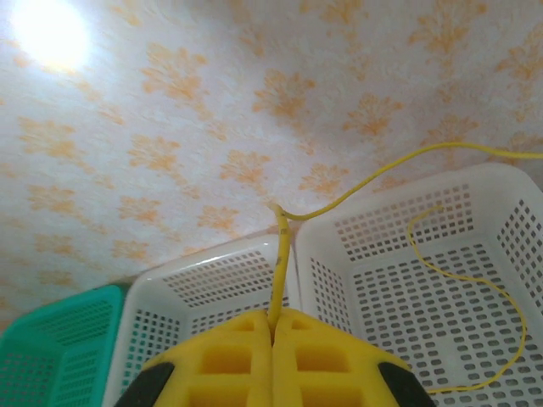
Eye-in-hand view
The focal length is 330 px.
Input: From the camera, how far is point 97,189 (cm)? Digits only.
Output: 36.7
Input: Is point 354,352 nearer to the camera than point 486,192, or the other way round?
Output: point 354,352
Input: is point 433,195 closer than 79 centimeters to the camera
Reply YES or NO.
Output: YES
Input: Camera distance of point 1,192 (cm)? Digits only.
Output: 35.6
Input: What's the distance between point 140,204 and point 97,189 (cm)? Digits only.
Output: 4.9
